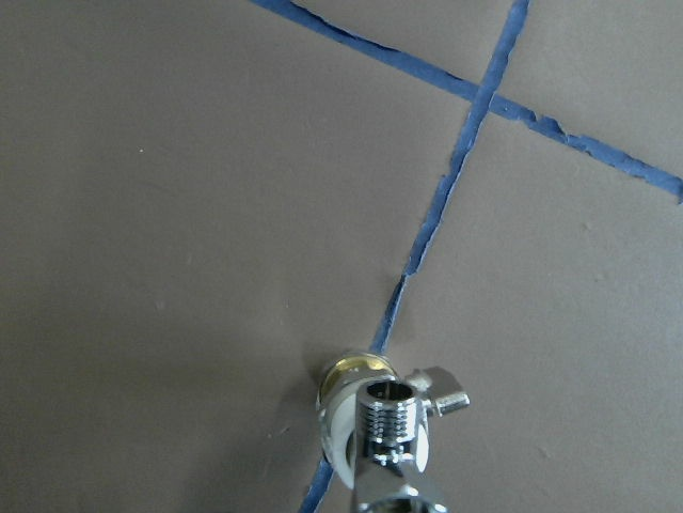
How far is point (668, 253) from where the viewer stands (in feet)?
0.905

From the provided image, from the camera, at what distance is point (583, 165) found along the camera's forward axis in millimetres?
273

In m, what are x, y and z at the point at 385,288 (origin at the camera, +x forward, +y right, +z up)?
(0.266, 0.023, -0.018)

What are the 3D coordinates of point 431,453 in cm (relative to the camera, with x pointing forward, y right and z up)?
(26.7, 4.8, -10.8)

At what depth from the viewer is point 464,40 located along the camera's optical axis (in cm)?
26.9

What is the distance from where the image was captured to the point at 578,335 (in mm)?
273

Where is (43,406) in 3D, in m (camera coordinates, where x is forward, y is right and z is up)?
(0.254, -0.155, -0.078)

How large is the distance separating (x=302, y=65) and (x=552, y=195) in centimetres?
15.3

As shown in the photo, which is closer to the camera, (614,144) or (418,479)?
(418,479)

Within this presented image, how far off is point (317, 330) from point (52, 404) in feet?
0.465

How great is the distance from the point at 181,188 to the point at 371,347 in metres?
0.131

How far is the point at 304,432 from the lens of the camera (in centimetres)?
26.3

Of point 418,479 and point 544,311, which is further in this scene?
point 544,311

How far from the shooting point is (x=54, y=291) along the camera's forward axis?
0.838 feet

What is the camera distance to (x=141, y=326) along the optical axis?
0.258 metres

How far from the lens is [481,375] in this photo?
269 millimetres

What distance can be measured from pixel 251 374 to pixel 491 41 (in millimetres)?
222

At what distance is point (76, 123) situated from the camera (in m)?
0.256

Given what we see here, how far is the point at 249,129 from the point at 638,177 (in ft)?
0.710

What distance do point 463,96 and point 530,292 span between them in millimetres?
113

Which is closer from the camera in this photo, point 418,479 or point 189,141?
point 418,479
